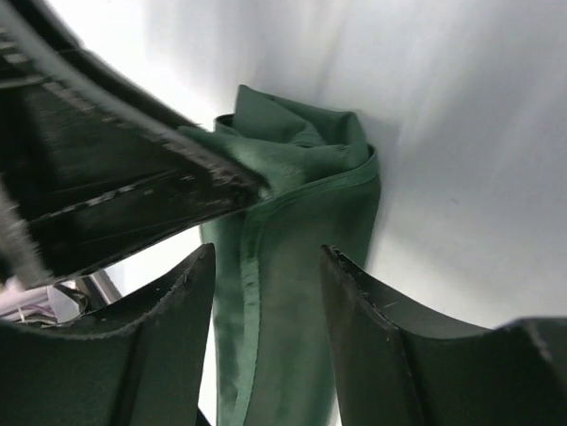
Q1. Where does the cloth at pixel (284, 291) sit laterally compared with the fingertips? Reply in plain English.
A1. Estimate: 0.9 cm to the right.

